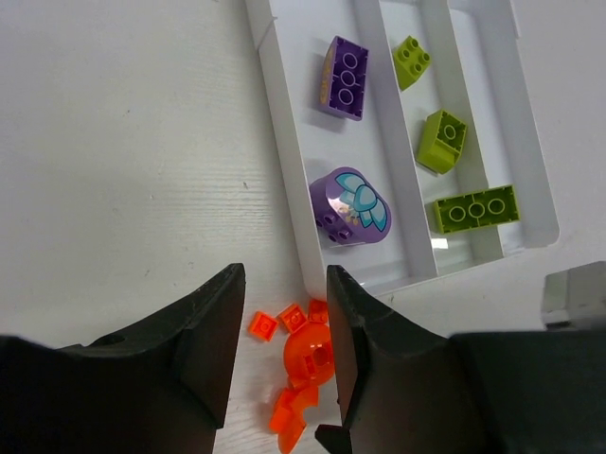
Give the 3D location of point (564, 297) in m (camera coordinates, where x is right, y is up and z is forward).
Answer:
(0.097, -0.024, 0.137)

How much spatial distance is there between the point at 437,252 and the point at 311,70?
0.638 ft

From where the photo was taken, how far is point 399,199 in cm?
32.0

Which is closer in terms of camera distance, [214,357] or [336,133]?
[214,357]

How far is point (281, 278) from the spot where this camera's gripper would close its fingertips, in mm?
129

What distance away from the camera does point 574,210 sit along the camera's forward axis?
0.434 metres

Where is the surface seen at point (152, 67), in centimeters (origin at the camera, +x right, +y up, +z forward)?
(-10.7, 11.6, 25.9)

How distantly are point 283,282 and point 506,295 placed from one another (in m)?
0.237

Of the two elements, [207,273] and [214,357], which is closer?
[214,357]

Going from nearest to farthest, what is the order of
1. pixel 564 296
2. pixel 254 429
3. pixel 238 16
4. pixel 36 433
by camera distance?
pixel 36 433, pixel 564 296, pixel 254 429, pixel 238 16

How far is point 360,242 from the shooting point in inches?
10.88

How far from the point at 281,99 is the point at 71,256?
0.565ft

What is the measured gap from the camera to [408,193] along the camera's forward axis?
30.9 cm

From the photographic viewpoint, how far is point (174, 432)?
0.234 feet

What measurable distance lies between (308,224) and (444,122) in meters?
0.178

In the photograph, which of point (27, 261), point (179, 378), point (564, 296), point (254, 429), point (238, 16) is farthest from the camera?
point (238, 16)

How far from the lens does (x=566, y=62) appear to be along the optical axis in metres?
0.466

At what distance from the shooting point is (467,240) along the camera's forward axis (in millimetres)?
354

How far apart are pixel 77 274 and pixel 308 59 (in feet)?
0.775

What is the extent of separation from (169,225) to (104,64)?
4.59 inches

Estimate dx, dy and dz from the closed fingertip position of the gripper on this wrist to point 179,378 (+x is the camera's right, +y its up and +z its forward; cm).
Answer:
(-1.8, -1.2, -7.9)

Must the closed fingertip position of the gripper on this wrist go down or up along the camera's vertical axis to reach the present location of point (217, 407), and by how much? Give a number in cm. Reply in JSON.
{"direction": "down", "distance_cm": 3.2}

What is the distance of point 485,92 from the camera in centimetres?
39.0

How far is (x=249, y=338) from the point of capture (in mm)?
261

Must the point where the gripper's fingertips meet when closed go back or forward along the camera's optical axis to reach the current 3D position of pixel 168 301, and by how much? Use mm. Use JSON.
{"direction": "forward", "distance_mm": 94}

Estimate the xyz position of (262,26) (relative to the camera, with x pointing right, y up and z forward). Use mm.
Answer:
(-31, 151, 270)

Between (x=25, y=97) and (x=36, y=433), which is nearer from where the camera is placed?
(x=36, y=433)
